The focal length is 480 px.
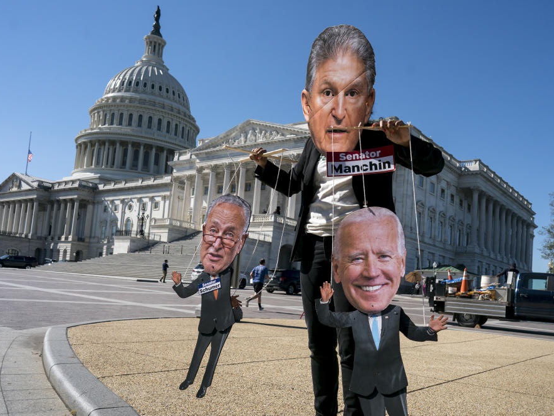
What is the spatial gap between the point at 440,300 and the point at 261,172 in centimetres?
1312

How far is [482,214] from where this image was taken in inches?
2715

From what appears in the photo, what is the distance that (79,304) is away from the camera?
45.7 ft

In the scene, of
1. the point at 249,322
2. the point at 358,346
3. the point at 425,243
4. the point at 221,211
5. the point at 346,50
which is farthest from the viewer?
the point at 425,243

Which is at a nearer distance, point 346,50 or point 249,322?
point 346,50

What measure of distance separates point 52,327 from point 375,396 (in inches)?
266

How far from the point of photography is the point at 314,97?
12.2ft

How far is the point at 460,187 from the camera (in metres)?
67.4

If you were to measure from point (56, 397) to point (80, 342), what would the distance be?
2093 millimetres

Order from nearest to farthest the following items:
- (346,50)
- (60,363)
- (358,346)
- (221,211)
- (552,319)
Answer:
(358,346)
(346,50)
(221,211)
(60,363)
(552,319)

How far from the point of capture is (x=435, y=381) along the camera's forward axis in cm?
600

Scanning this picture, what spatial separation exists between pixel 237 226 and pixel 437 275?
4350cm

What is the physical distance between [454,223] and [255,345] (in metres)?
64.9

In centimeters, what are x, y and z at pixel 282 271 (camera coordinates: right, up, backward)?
(39, -422, -3186)

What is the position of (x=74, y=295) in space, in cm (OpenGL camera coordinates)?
(-727, -316, -1711)

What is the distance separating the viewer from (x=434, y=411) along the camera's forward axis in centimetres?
461

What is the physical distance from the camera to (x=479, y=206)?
7160 centimetres

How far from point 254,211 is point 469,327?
38.2 metres

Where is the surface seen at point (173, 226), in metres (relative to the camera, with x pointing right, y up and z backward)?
(-12.18, -2.20, -55.89)

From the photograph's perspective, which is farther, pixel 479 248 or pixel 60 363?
pixel 479 248

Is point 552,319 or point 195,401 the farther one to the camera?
point 552,319

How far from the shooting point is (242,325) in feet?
37.4

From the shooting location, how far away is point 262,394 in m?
4.78
